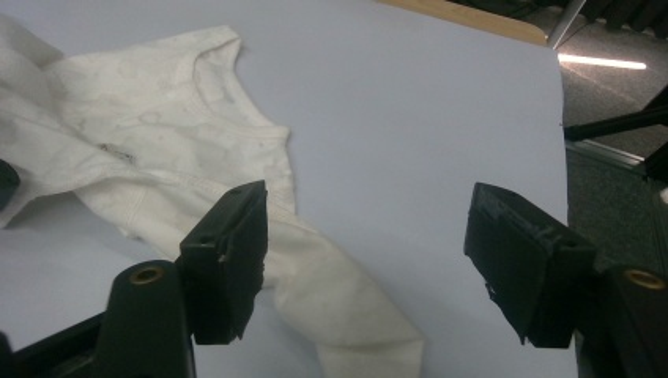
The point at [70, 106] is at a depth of 24.3 centimetres.
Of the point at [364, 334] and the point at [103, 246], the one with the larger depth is the point at [103, 246].
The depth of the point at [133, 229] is 18.2 centimetres.
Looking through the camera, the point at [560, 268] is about 6.6 centimetres away.
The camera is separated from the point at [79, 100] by 24.7 centimetres.
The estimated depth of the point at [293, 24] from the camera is 33.6 centimetres.
